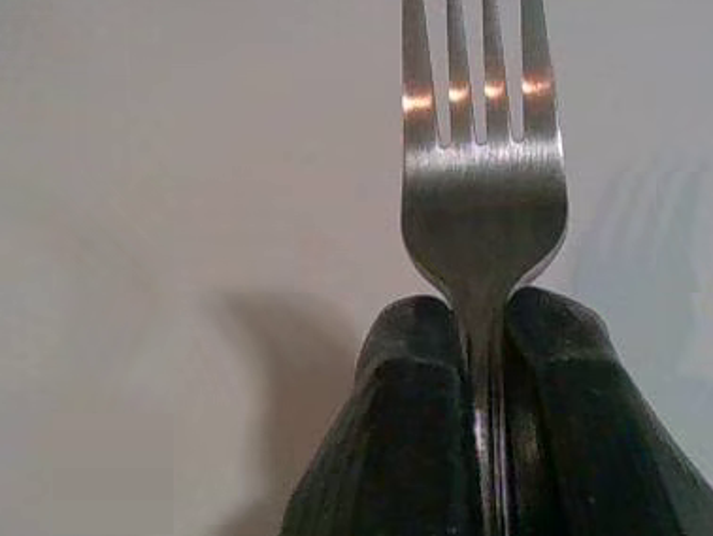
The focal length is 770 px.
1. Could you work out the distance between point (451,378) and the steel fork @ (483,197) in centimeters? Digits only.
4.2
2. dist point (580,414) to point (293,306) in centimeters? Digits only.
9.8
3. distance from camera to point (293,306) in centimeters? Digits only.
16.0
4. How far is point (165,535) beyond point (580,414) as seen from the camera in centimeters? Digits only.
6.2
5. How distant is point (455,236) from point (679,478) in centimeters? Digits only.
5.3
